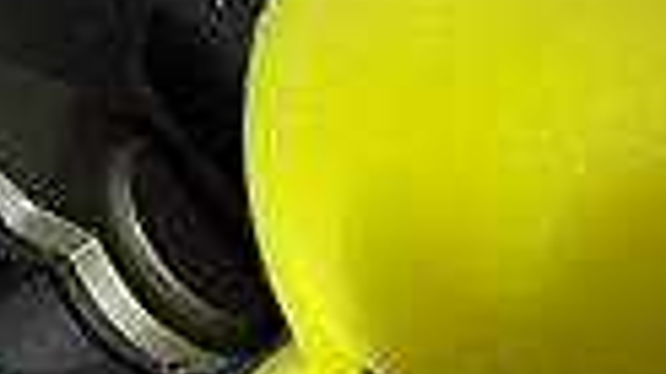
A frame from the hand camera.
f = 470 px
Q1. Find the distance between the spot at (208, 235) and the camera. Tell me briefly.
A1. That's 21.9 cm.

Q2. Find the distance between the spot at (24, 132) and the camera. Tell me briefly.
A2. Close to 18.2 cm.

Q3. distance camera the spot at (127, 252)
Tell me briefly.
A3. Maybe 18.5 cm.

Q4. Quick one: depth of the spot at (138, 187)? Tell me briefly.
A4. 20.0 cm, roughly.

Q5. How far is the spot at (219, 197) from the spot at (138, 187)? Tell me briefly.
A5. Roughly 3.9 cm.

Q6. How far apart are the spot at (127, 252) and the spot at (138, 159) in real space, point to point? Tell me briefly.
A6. Estimated: 4.5 cm.

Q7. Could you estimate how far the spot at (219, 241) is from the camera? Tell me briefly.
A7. That's 22.2 cm.

